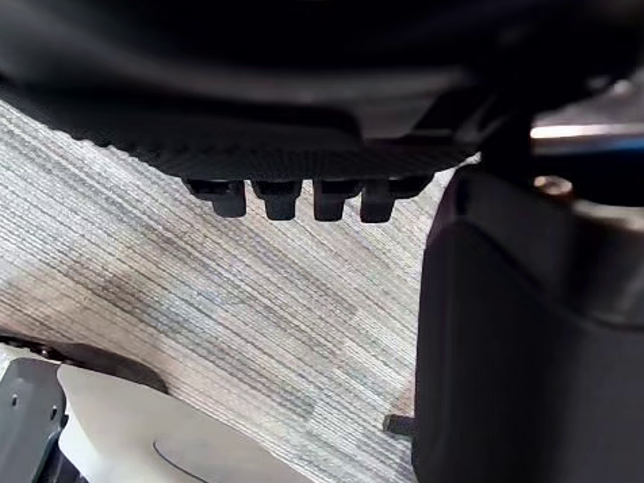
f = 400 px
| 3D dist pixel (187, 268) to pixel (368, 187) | 33.9 cm |
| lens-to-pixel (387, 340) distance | 50.4 cm |
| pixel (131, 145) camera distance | 6.2 cm |
